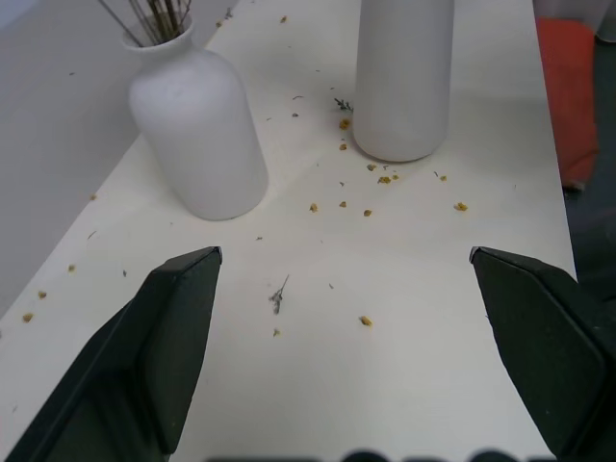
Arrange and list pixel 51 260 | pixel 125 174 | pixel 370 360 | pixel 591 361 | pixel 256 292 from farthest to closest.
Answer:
pixel 125 174, pixel 51 260, pixel 256 292, pixel 370 360, pixel 591 361

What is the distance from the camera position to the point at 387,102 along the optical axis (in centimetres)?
27.8

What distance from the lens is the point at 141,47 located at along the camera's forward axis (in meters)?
0.219

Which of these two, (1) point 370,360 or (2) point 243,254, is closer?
(1) point 370,360

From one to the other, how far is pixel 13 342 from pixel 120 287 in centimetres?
7.9

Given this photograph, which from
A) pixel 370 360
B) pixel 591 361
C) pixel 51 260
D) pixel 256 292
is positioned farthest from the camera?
pixel 51 260

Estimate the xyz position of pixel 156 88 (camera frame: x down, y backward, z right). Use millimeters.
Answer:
(-87, -224, -91)

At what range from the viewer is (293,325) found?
0.794 ft

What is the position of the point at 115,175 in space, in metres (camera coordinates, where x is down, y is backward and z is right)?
(-0.054, -0.350, -0.179)

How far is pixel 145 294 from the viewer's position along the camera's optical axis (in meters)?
0.072

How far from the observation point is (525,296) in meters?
0.079

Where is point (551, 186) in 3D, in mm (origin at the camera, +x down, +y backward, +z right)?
(-36, -282, 183)

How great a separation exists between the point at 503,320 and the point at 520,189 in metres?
0.233

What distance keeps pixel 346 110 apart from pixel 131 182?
0.213 meters

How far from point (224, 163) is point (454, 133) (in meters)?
0.201

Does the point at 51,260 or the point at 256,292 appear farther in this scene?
the point at 51,260

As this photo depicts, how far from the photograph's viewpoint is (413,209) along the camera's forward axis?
0.938 feet

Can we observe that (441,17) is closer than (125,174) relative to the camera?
Yes

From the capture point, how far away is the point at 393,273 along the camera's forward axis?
25.5cm

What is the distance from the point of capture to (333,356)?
8.91 inches

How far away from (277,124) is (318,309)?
0.200 metres

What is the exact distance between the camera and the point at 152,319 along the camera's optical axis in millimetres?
66

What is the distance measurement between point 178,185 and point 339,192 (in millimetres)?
124
